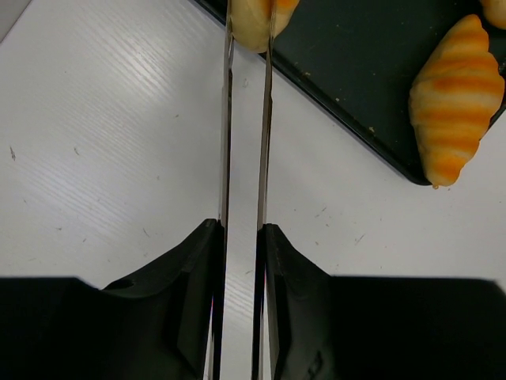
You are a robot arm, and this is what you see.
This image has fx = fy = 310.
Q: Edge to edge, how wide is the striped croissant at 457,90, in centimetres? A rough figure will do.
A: About 7 cm.
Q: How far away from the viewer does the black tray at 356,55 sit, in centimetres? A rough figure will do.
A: I'd estimate 28 cm.
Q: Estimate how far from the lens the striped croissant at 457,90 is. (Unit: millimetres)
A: Estimated at 266 mm.
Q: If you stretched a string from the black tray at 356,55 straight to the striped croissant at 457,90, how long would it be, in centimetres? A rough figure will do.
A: Straight line: 9 cm.
